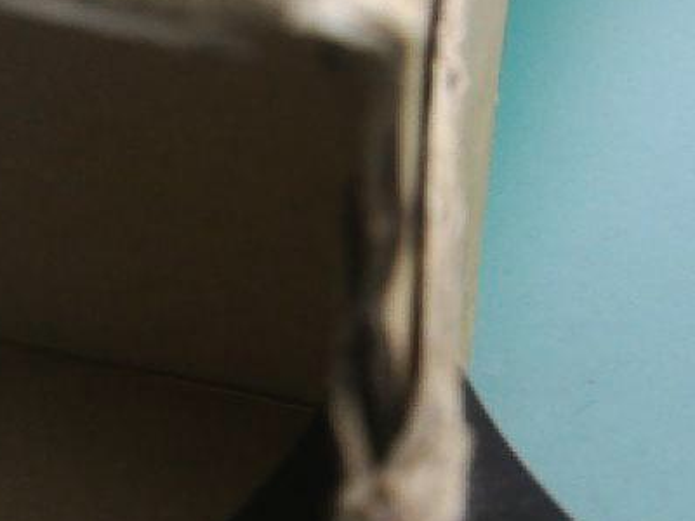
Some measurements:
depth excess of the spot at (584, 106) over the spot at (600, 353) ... 8.2 centimeters
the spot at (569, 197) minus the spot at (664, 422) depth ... 6.4 centimeters
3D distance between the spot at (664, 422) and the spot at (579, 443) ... 3.1 centimeters
